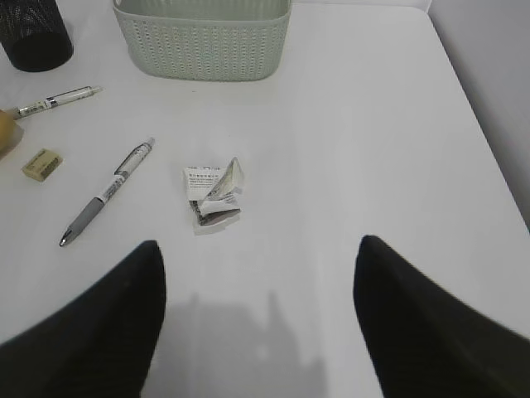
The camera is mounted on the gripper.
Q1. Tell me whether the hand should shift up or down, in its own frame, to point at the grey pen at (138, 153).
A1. Down

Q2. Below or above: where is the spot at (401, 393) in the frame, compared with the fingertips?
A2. Below

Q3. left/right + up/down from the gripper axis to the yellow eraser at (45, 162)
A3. 21.7 cm left, 8.0 cm down

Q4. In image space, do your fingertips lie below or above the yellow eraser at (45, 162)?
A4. Below

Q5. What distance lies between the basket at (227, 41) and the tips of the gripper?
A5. 39.8 cm

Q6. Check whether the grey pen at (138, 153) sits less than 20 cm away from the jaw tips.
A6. No

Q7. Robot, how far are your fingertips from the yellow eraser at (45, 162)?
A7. 37.6 cm

